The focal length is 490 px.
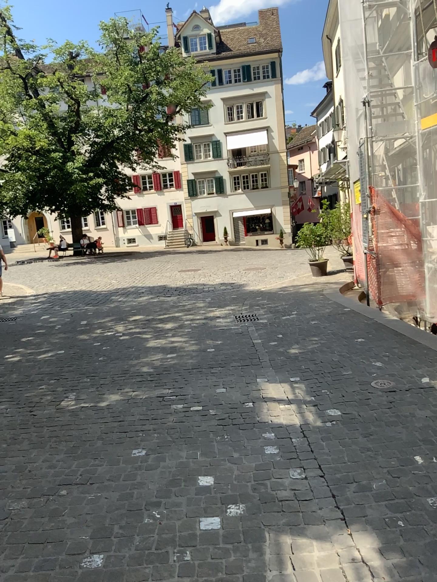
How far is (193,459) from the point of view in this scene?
3.11 m

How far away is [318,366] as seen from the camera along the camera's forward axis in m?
4.76

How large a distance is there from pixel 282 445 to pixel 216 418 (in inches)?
27.0

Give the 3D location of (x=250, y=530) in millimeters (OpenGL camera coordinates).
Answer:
(150, -1163, -2350)

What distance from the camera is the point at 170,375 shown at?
16.0ft

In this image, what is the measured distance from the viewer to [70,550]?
7.49 ft

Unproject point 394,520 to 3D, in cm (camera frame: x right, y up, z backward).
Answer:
(84, -111, -233)

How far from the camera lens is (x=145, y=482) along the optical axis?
2867 mm

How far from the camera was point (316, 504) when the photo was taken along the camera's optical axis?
252 centimetres

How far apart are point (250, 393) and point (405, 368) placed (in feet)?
4.72

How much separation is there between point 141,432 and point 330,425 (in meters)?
1.37

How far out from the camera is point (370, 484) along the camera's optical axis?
2648 mm

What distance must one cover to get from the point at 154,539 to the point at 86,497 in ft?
1.98

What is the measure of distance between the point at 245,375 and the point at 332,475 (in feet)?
6.54

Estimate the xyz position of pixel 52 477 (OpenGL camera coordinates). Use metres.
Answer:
(-1.03, -1.16, -3.00)

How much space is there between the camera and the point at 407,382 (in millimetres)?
4098

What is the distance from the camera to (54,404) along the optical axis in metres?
4.27
